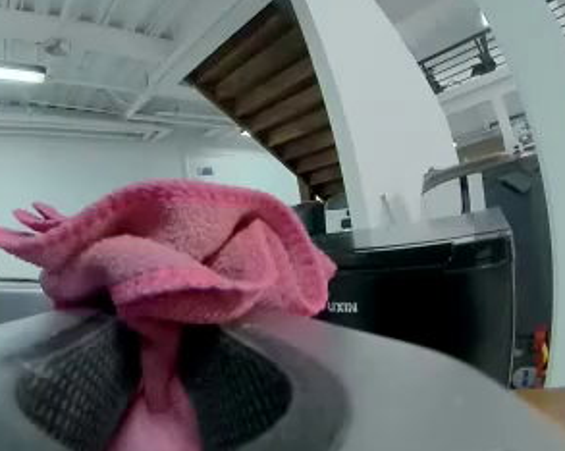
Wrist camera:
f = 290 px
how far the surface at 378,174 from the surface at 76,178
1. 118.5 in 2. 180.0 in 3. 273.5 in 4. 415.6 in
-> 1
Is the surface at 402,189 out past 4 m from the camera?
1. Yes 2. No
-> 2
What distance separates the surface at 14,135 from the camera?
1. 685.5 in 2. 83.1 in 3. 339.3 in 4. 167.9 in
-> 2
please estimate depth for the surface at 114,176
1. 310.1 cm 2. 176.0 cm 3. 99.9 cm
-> 1
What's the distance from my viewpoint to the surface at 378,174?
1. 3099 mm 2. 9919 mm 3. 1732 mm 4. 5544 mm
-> 3
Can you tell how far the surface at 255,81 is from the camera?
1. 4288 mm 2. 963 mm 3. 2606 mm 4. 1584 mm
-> 3
